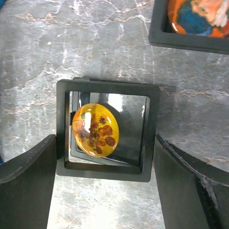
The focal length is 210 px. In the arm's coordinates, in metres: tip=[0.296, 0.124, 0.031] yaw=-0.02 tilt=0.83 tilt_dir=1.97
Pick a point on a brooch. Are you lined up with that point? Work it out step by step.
Brooch: pixel (95, 130)
Spot straight below the gripper: (113, 134)
Offset right in the picture: about -0.013 m
Offset up in the picture: about 0.003 m
Picture right, in the arm's axes = (cos(yaw), sin(yaw)) = (cos(-0.02), sin(-0.02)) = (1.000, -0.020)
Picture up, in the arm's axes = (-sin(yaw), cos(yaw)) = (0.020, 1.000)
Move = offset right * picture right + offset up * picture up = -0.013 * (1.000, -0.020) + 0.003 * (0.020, 1.000) = (-0.013, 0.003) m
Goal = tip + move = (0.296, 0.124) + (-0.013, 0.003) = (0.283, 0.127) m
Distance to move = sqrt((-0.013)^2 + 0.003^2) = 0.013 m
Lined up (within 0.02 m)? 0.013 < 0.02, so yes
